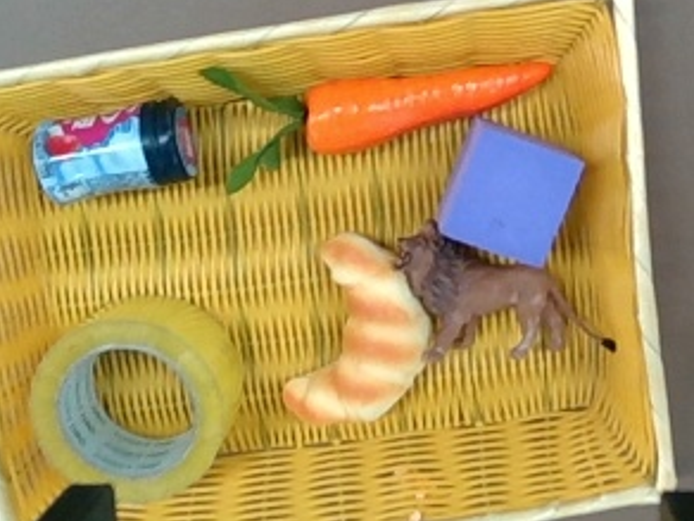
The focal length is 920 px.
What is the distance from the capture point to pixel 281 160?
55.4cm

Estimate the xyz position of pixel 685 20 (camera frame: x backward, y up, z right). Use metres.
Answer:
(-0.508, 0.140, 0.197)

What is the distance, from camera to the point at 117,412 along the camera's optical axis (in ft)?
1.98

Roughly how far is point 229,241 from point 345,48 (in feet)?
0.49

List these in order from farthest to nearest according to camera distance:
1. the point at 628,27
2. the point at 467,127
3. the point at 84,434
the point at 84,434, the point at 467,127, the point at 628,27

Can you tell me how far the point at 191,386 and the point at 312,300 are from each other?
0.09m

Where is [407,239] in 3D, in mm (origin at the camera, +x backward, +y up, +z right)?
(-535, 13, 36)

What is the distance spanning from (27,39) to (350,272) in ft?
0.78

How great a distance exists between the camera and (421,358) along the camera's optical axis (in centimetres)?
54.1

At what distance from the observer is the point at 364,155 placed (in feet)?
1.80

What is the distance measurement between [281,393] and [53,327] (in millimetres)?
147

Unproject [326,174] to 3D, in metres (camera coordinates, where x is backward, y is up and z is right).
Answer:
(-0.553, 0.052, -0.011)

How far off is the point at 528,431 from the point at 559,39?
0.24 m

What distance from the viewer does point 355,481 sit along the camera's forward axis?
1.855 ft

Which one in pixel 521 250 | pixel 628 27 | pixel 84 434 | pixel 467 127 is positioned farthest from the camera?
pixel 84 434

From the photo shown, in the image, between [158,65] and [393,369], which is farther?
[393,369]

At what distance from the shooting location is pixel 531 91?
51.4cm

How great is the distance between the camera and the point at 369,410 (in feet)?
1.81

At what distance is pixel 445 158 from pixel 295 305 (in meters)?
0.13

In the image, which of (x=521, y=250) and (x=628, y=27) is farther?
(x=521, y=250)

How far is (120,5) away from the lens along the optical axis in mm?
548

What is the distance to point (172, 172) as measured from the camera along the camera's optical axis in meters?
0.52
